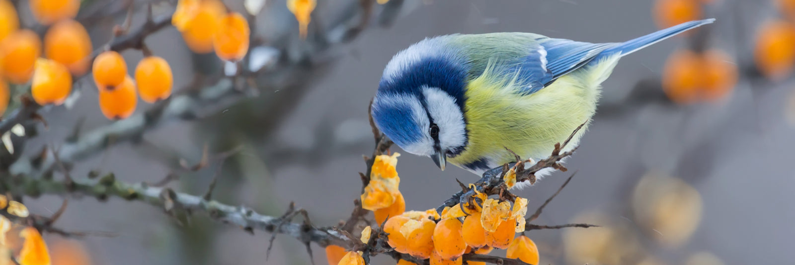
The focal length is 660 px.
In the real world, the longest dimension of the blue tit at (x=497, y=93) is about 0.107 m.
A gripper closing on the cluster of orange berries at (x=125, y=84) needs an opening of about 0.023 m.
